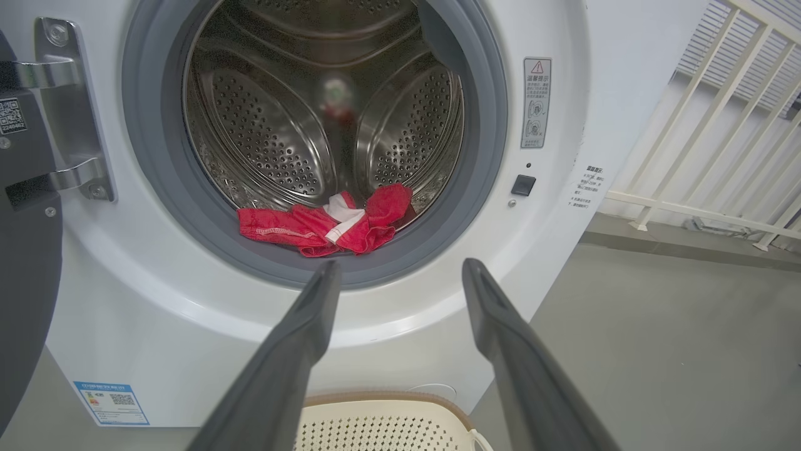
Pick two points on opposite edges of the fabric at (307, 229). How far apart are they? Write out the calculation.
Actual size ~ 19.7 cm
Opposite edges: (249, 238), (405, 215)
Size in pixels = sqrt((405 - 249)**2 + (238 - 215)**2) = 158 px
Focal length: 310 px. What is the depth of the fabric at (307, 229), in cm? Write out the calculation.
Depth = focal length * actual size / size in pixels = 310 * 19.7 / 158 = 38.7 cm
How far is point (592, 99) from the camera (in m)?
0.28
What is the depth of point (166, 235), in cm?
30.0
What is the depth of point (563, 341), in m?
0.81
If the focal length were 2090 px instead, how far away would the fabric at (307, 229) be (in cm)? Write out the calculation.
Depth = focal length * actual size / size in pixels = 2090 * 19.7 / 158 = 260.6 cm
